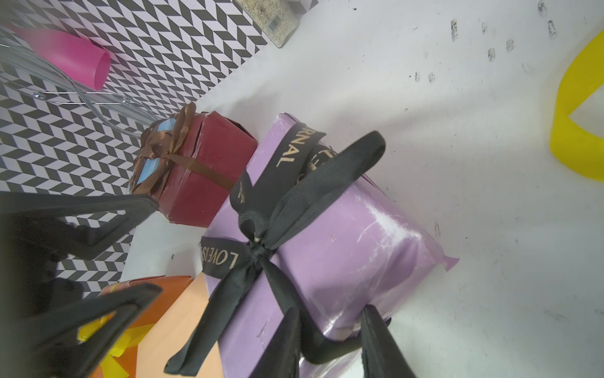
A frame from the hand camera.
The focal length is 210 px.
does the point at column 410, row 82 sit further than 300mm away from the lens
no
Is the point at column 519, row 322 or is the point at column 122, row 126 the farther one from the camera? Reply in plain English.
The point at column 122, row 126 is more distant.
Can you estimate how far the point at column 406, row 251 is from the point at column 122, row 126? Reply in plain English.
~869mm
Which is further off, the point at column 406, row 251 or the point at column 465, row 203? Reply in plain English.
The point at column 465, row 203 is the more distant one.
